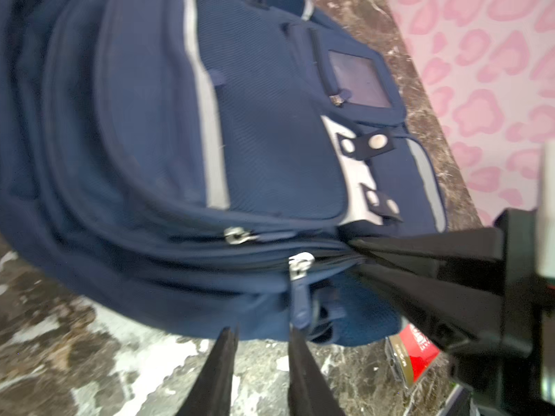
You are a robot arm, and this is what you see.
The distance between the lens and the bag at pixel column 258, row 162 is 14.0 centimetres.
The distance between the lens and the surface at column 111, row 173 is 11.1 centimetres.
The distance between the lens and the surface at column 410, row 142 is 27.6 centimetres.
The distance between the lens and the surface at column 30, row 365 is 14.3 centimetres.
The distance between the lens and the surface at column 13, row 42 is 12.1 centimetres.
